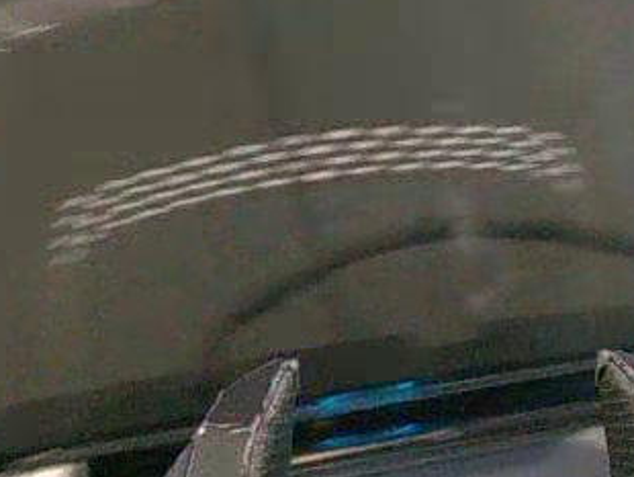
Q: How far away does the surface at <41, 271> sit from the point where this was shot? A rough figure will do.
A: 0.41 metres
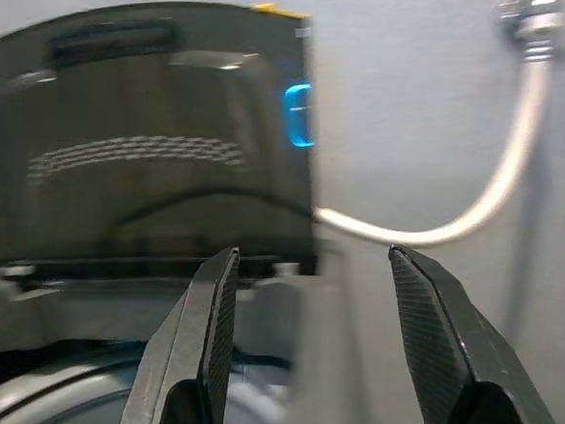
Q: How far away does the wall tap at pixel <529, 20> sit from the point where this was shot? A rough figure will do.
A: 0.42 metres
